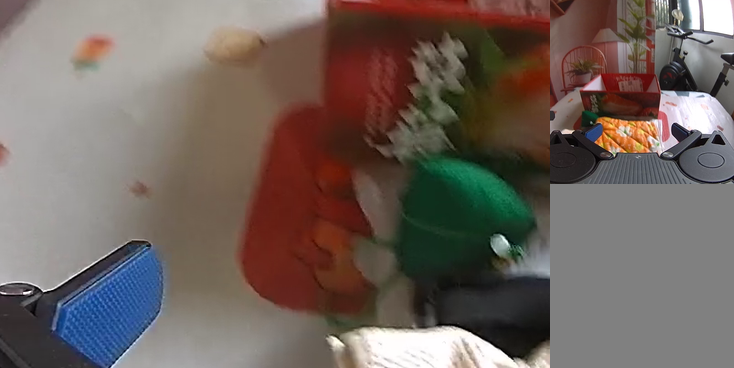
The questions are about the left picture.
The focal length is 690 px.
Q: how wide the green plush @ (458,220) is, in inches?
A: Around 2.3 inches.
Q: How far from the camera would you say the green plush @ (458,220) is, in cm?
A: Around 30.9 centimeters.
